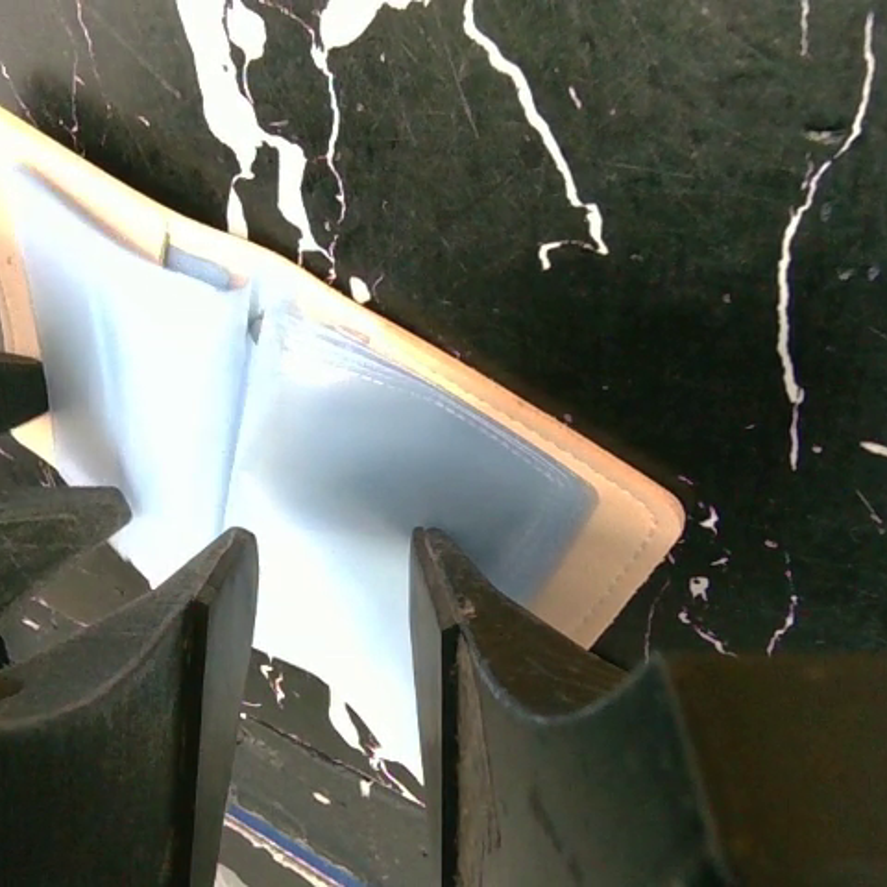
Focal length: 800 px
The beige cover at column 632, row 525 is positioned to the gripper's right.
